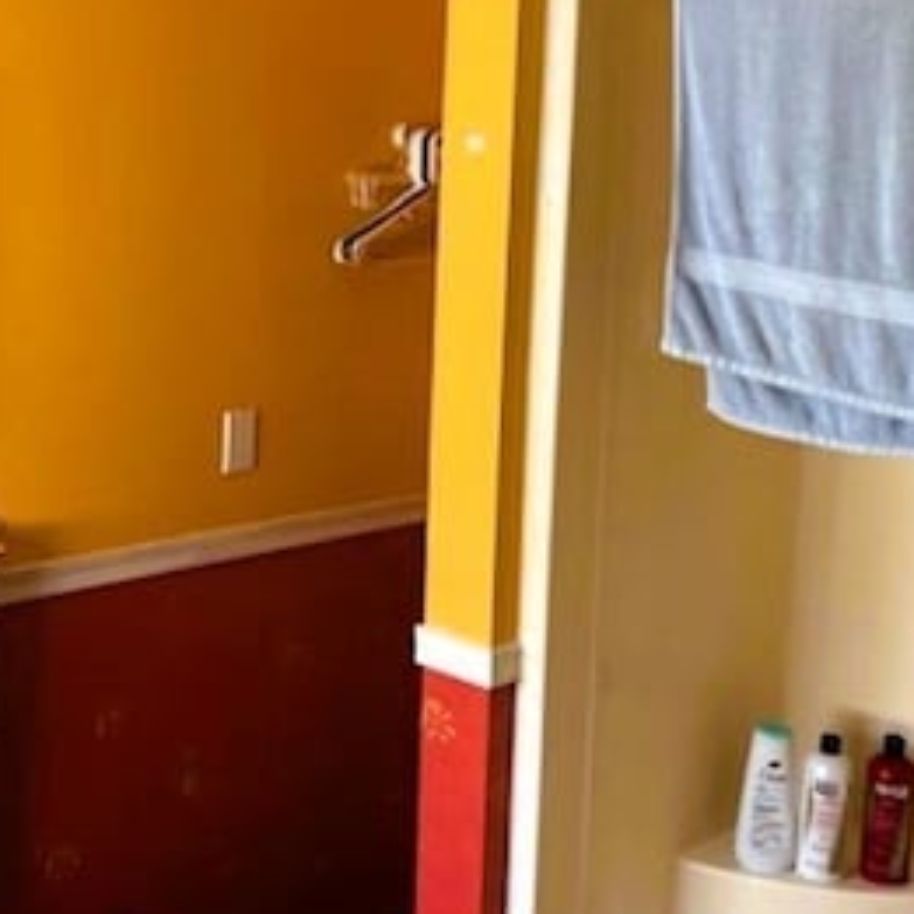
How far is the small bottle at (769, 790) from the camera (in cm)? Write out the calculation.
Endpoints: (776, 723), (760, 876)
True span ≈ 21.5 cm
Apparent span = √((776 − 760)² + (876 − 723)²) = 154 px
Focal length ≈ 1720 px
Depth = focal length × true span ÷ apparent span = 1720 × 21.5 ÷ 154 = 240.1 cm
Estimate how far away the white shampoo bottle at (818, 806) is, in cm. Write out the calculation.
Endpoints: (833, 729), (813, 882)
True span ≈ 21.4 cm
Apparent span = √((833 − 813)² + (882 − 729)²) = 154 px
Depth = focal length × true span ÷ apparent span = 1720 × 21.4 ÷ 154 = 239.0 cm
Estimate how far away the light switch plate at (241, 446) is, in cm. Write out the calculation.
Endpoints: (239, 408), (237, 475)
True span ≈ 11.0 cm
Apparent span = √((239 − 237)² + (475 − 408)²) = 67 px
Depth = focal length × true span ÷ apparent span = 1720 × 11.0 ÷ 67 = 282.4 cm
